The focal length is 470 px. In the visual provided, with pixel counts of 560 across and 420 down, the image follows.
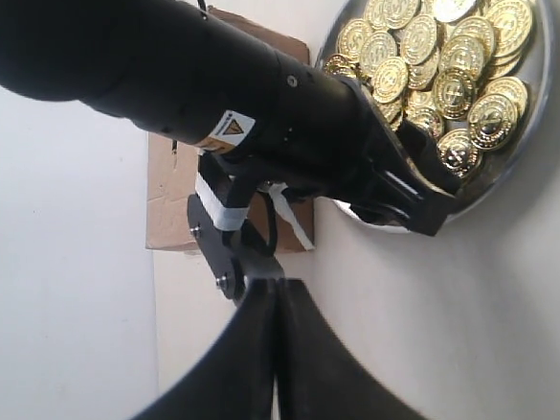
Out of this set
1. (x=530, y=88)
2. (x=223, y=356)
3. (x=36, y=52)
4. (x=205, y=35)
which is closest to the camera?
(x=223, y=356)

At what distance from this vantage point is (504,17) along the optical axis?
276 millimetres

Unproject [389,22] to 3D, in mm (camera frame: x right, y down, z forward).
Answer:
(81, -140, 348)

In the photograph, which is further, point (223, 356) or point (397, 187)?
point (397, 187)

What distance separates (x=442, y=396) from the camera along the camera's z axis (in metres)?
0.310

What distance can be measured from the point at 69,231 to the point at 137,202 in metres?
0.114

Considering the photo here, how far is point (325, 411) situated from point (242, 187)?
17.4 cm

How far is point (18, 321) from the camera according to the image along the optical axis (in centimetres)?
60.0

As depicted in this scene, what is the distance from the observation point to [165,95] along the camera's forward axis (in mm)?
174

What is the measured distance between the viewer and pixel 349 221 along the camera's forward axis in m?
0.384

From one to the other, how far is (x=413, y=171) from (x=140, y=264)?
584 millimetres

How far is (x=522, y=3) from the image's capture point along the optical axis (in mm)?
267

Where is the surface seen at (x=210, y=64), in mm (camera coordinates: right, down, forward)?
(-27, -55, 178)

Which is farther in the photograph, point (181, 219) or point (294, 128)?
point (181, 219)

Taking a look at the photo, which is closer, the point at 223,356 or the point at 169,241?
the point at 223,356

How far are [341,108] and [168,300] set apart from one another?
20.59 inches

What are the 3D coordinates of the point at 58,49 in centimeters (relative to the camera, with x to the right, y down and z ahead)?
(-6.8, -4.9, 14.3)

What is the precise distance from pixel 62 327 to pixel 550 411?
0.571 metres

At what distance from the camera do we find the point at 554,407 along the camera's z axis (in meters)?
0.255

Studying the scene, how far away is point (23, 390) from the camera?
58.4cm

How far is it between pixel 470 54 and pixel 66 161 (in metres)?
0.592

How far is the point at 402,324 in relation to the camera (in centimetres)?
33.7

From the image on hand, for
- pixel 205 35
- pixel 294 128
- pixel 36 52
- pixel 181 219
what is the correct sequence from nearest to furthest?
pixel 36 52 < pixel 205 35 < pixel 294 128 < pixel 181 219
